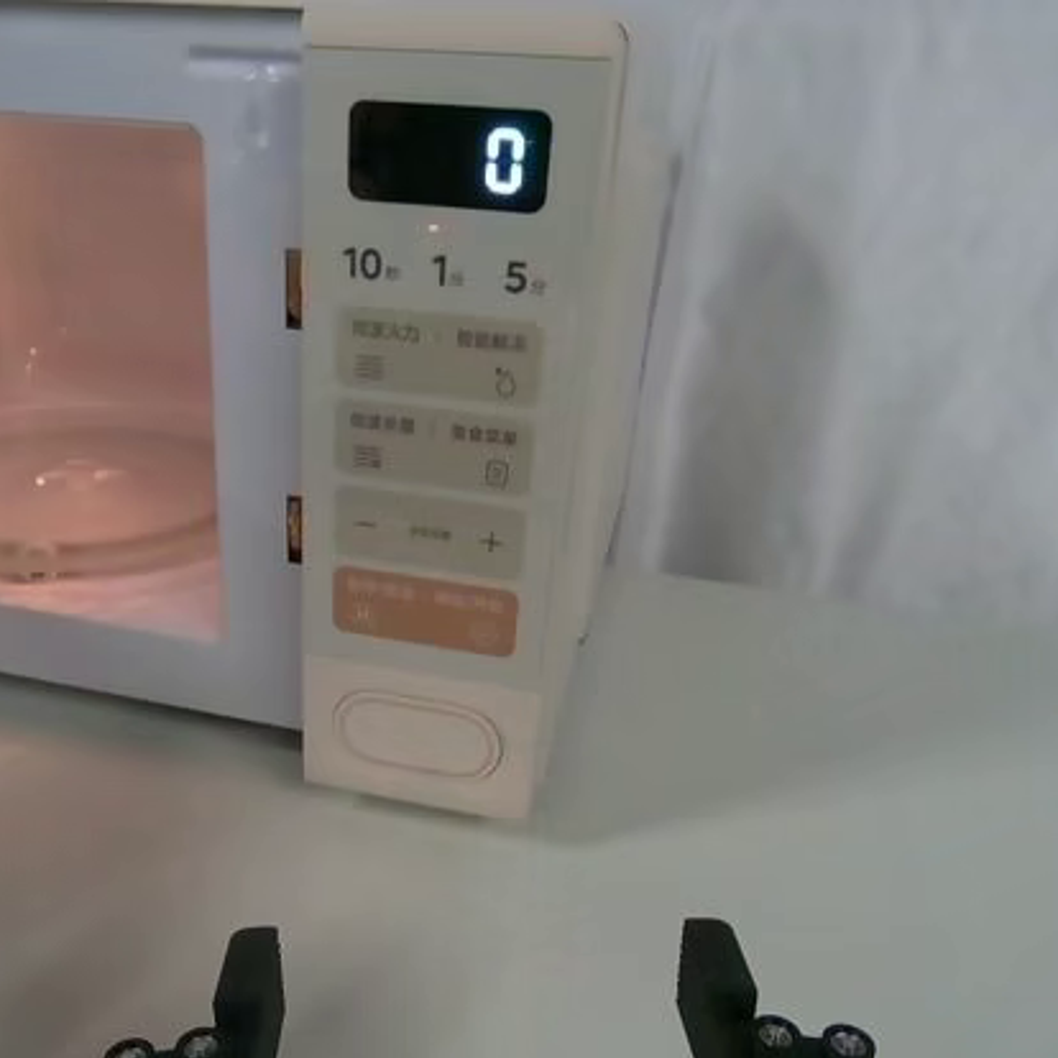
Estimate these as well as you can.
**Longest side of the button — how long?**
Best guess, 5.8 centimeters.

